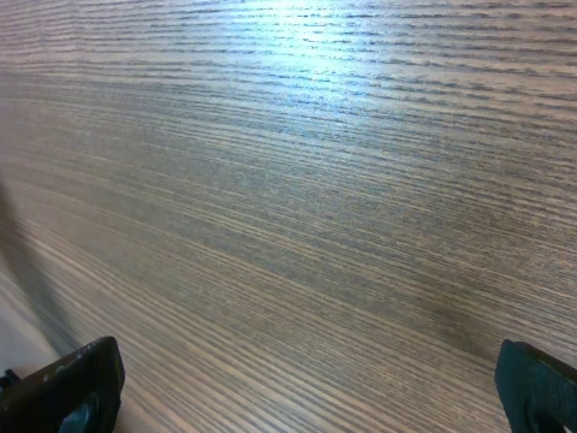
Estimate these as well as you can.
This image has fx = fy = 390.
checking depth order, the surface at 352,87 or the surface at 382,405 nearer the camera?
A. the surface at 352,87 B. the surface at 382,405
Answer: A
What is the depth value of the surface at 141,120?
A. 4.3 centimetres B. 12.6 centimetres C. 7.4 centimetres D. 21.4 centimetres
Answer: D
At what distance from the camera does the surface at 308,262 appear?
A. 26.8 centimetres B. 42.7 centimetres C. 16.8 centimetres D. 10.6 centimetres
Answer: C
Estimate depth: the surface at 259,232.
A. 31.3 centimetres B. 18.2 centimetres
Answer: B
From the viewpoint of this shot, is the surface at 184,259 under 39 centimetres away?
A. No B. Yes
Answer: B
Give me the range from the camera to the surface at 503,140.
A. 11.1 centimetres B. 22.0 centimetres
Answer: A
